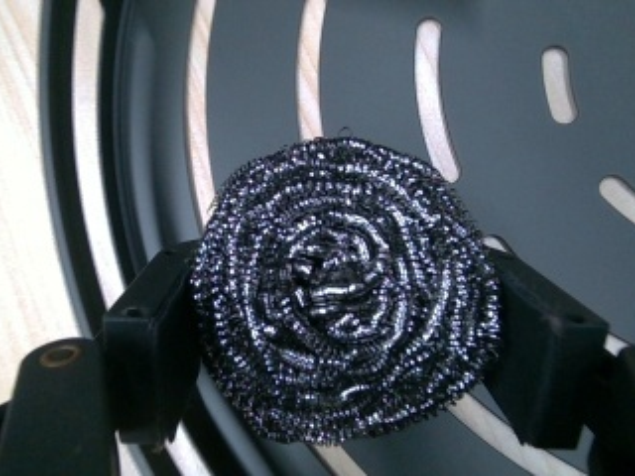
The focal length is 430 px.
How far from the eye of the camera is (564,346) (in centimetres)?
6.7

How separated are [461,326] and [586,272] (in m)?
0.088

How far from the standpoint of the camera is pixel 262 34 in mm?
151

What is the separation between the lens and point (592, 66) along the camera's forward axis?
0.470ft

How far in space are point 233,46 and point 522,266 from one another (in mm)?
121

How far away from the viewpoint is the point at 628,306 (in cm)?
13.6

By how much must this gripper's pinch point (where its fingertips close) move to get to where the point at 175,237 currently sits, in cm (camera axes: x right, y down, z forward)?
(-5.1, -0.7, 3.4)

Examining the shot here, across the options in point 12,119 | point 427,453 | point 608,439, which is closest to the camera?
point 608,439

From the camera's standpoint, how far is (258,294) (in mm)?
71

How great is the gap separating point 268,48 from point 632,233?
0.432 feet

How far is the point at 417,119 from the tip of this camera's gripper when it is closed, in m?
0.065

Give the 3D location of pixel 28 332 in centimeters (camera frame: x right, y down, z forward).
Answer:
(-10.5, 3.4, 14.9)

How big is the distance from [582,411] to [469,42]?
120 millimetres

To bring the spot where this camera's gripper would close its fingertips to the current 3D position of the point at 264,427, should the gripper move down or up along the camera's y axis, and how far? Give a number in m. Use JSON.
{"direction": "down", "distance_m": 0.025}

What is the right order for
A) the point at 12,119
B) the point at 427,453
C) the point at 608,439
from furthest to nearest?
the point at 12,119 → the point at 427,453 → the point at 608,439

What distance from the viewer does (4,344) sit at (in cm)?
14.9

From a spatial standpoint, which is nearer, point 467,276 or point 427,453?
point 467,276

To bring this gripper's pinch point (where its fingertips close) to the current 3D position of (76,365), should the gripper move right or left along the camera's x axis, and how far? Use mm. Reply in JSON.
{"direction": "left", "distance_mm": 37}

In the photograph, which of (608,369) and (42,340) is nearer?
(608,369)

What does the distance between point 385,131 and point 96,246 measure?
10.9 centimetres

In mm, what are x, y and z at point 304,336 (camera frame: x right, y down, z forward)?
(-2, 16, 71)

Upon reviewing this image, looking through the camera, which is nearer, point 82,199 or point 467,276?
point 467,276

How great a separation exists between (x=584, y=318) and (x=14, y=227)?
6.93 inches

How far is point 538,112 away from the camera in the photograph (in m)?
0.143

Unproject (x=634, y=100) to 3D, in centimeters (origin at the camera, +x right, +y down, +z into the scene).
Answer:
(9.9, -4.3, 14.1)

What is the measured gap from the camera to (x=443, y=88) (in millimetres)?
146

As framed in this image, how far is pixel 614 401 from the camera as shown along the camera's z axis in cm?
6.5
